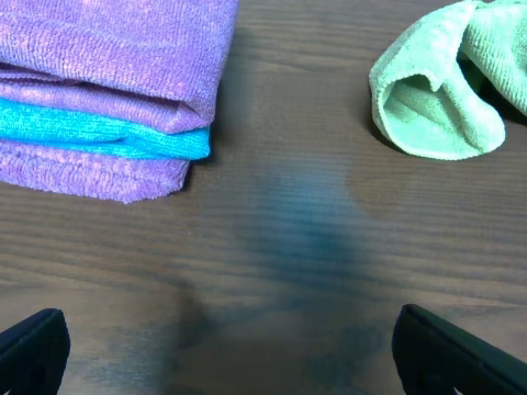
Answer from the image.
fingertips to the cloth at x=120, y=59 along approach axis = 102 mm
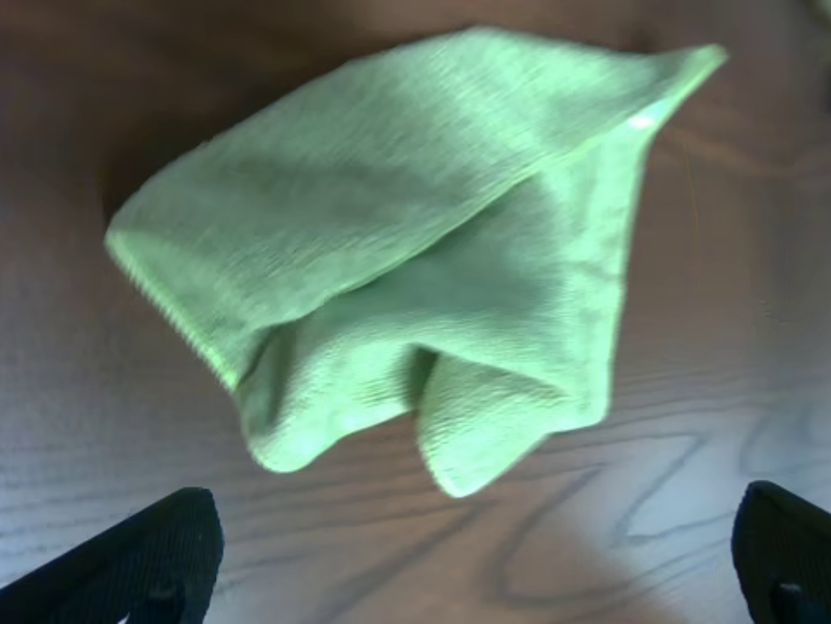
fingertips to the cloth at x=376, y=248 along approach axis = 112 mm
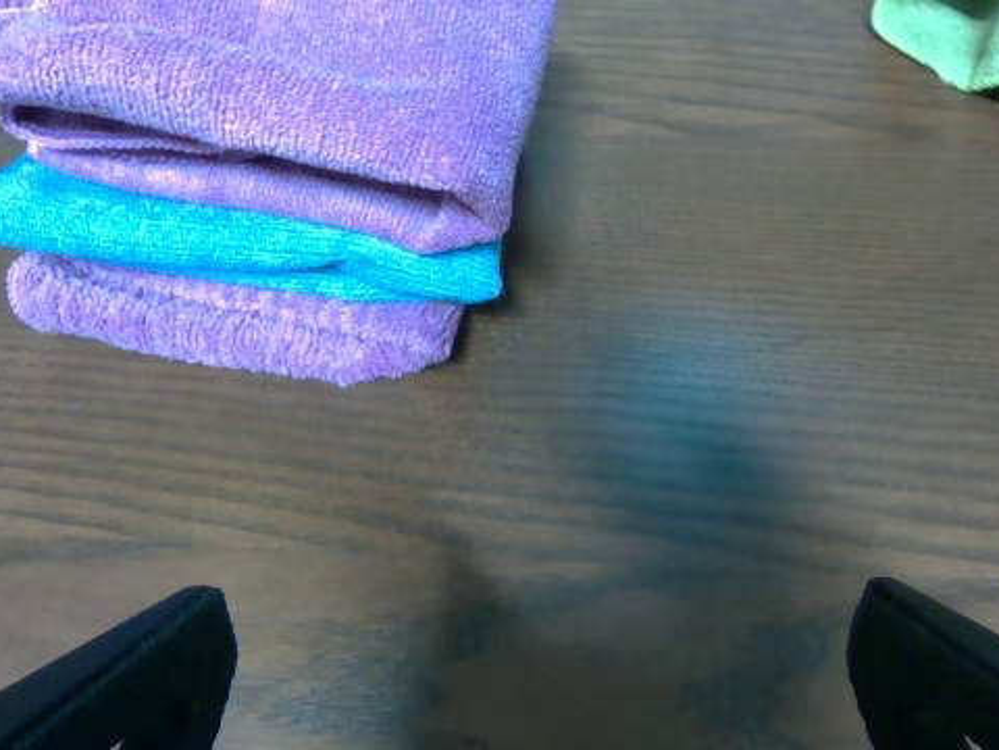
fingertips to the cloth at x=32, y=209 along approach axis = 121 mm
